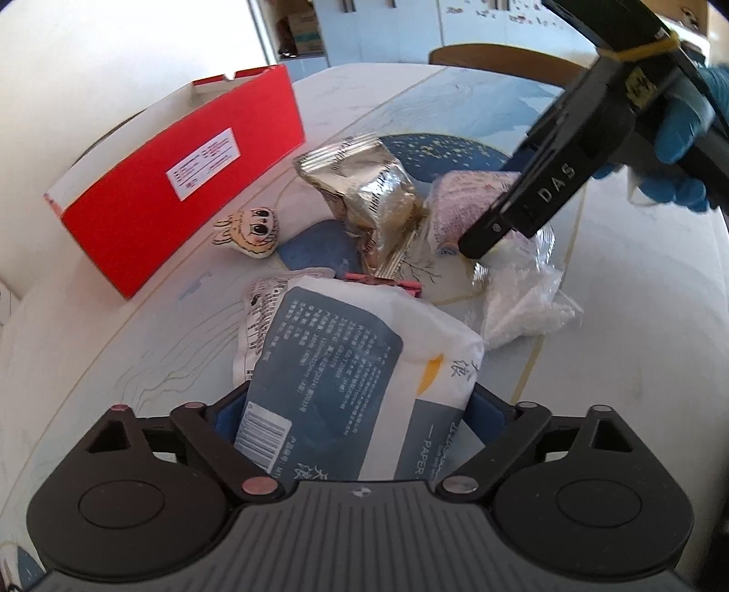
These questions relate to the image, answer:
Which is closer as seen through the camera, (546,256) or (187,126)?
(546,256)

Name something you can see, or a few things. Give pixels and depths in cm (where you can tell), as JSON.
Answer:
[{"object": "clear plastic bag", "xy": [518, 305]}, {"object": "red box", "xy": [182, 182], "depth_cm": 26.8}, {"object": "small plush toy", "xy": [252, 231], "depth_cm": 24.8}, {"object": "pink packet", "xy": [460, 204], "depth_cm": 20.2}]

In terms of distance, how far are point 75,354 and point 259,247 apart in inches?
8.63

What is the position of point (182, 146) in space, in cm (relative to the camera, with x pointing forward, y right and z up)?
(25.1, -15.7, 13.9)

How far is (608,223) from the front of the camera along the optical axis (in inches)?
8.84

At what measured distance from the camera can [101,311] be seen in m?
0.269

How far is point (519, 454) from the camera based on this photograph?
6.6 centimetres

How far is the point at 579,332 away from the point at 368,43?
2.545 m

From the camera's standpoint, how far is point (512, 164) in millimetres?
221

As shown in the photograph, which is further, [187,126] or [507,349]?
[187,126]

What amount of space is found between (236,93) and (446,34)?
206.3 centimetres

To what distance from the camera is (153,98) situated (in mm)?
837

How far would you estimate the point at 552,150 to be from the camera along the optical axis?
0.127 m

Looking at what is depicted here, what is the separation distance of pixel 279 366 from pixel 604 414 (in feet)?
0.354

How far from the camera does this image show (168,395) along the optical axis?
20.1 cm

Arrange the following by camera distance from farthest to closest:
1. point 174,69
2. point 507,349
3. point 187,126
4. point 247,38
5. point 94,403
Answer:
point 247,38 > point 174,69 > point 187,126 > point 94,403 > point 507,349

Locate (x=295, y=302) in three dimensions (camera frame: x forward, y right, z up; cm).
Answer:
(12.8, -2.5, 0.0)

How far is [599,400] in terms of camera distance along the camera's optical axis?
0.488 feet
